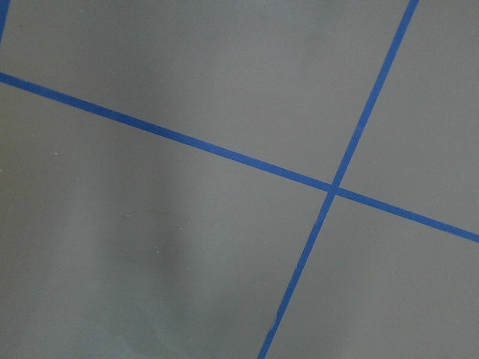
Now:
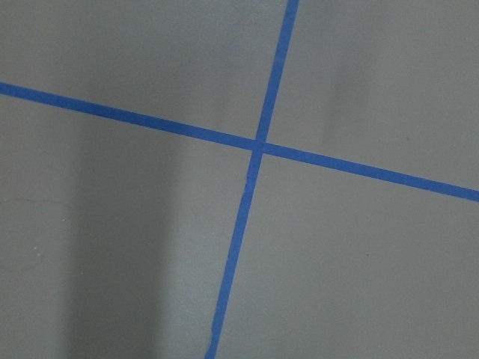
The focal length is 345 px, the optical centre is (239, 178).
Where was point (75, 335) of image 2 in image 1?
[175, 311]
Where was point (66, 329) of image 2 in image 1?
[170, 306]
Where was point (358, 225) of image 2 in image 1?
[394, 252]
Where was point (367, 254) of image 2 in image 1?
[396, 273]
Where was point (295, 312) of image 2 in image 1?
[337, 308]
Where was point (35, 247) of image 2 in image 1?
[155, 246]
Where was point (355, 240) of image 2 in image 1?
[390, 263]
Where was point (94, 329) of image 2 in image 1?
[190, 308]
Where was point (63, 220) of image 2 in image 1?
[179, 228]
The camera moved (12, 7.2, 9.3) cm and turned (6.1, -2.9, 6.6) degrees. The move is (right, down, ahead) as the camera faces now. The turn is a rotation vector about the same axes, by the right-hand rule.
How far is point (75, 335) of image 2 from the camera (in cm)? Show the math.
Match in image 1: (175, 311)
Lens distortion: small
With the camera's turn undone = (175, 311) rotated by (-6.1, 2.9, -6.6) degrees = (209, 360)
Shift in x = 209 - 75 = 134 px
Pixels from centre = 209 - 239 = -30 px
Depth = (focal length * move right - pixels from centre * move ahead) / shift = (345 * 12 - (-30) * 9.3) / 134 = (4140 - (-279)) / 134 = 4419 / 134 = 33.0 cm
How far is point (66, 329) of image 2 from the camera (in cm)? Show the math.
Match in image 1: (170, 306)
Lens distortion: small
With the camera's turn undone = (170, 306) rotated by (-6.1, 2.9, -6.6) degrees = (203, 355)
Shift in x = 203 - 66 = 137 px
Pixels from centre = 203 - 239 = -36 px
Depth = (focal length * move right - pixels from centre * move ahead) / shift = (345 * 12 - (-36) * 9.3) / 137 = (4140 - (-334.8)) / 137 = 4474.8 / 137 = 32.7 cm
